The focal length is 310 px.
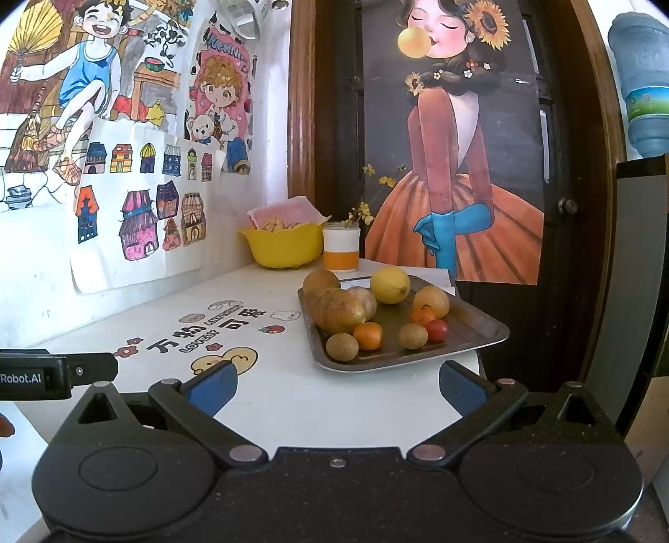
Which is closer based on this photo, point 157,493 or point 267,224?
point 157,493

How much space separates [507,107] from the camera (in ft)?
2.575

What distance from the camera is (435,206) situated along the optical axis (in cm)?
93.8

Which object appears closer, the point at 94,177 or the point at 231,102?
the point at 94,177

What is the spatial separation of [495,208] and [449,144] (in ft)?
0.820

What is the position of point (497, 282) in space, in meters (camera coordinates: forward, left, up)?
(0.940, -0.527, 0.017)

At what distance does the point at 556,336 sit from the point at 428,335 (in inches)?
35.28

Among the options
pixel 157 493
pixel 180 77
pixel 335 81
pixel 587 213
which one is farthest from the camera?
pixel 335 81

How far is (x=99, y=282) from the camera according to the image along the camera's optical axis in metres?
0.357

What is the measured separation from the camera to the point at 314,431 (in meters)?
0.195

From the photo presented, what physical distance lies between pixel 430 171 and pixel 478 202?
0.593 ft

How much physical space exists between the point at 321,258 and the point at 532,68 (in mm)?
987

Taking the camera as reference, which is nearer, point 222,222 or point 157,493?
point 157,493

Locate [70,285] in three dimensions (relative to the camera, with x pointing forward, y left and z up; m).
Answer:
(0.319, 0.372, 0.004)

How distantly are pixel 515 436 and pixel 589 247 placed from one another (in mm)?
987

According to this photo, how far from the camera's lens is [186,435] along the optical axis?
0.061m

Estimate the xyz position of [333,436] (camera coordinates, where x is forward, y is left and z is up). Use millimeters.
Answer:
(191, 2, -98)

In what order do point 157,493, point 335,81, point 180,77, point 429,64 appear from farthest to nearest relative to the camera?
1. point 335,81
2. point 429,64
3. point 180,77
4. point 157,493

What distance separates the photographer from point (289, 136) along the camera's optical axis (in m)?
0.786

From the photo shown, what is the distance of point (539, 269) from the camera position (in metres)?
0.885

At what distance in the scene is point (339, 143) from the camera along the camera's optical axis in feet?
3.209

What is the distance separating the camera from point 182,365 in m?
0.277

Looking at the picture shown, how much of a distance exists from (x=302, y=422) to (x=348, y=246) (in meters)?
0.508
